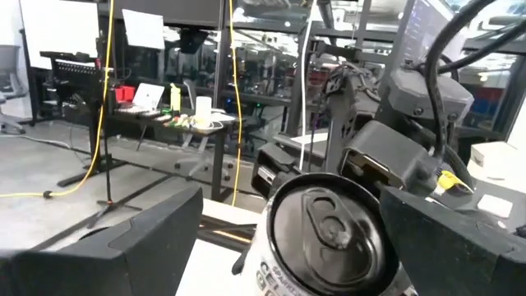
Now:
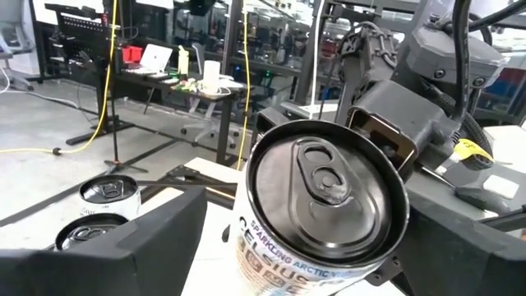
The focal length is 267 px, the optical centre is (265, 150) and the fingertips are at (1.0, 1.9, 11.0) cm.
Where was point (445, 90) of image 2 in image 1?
[425, 124]
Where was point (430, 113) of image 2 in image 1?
[414, 153]
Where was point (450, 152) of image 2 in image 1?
[434, 186]
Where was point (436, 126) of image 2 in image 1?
[420, 164]
